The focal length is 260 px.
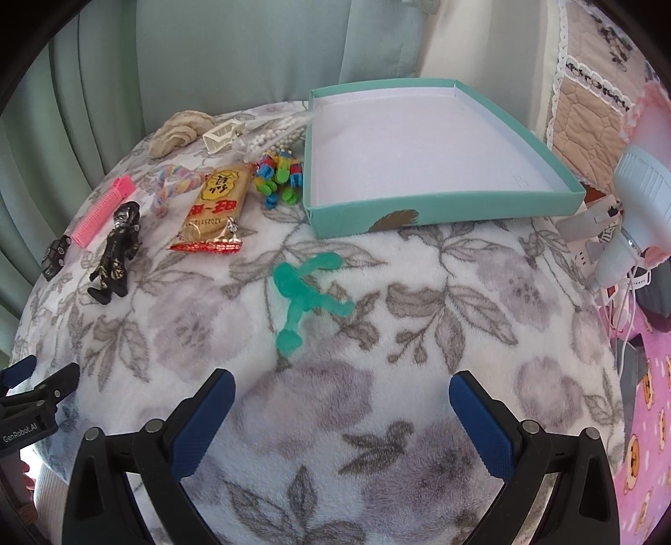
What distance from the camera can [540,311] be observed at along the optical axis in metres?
0.137

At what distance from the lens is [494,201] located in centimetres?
14.1

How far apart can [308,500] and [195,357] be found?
0.094 metres

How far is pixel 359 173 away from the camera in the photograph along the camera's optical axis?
201 mm

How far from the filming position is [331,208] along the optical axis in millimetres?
145

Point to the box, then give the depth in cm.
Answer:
(440, 210), 15.1 cm

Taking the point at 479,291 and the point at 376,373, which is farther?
the point at 479,291

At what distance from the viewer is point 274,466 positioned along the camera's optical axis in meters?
0.095

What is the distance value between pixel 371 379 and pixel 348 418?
22 millimetres

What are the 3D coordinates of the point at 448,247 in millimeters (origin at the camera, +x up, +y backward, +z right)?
(33, -165, 75)

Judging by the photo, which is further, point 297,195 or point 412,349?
point 297,195

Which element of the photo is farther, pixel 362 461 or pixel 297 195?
pixel 297 195

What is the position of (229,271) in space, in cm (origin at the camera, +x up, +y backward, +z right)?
(1.5, -15.5, -7.1)

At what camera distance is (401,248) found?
0.537ft

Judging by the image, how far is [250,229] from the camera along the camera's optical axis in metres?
0.176

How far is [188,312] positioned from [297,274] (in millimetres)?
72

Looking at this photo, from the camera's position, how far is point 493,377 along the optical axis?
0.116 m

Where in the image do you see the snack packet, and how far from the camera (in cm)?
(214, 210), 15.3 cm

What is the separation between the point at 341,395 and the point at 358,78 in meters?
0.445
